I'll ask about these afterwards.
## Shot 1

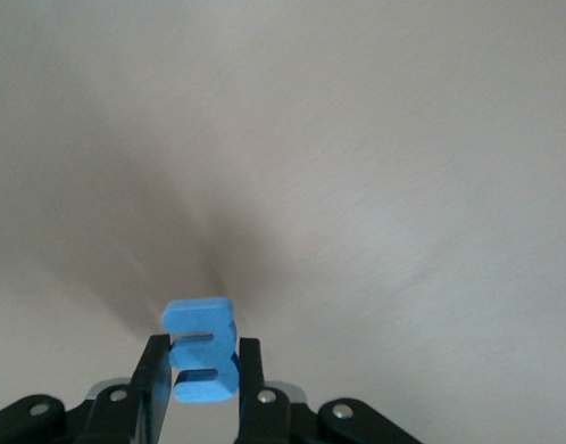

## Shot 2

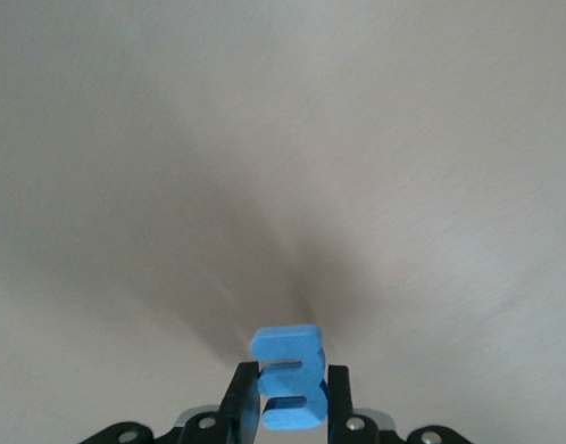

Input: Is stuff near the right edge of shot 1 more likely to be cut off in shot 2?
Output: yes
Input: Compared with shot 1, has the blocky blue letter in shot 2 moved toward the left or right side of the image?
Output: right
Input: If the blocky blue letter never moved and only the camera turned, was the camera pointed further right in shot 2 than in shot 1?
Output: no
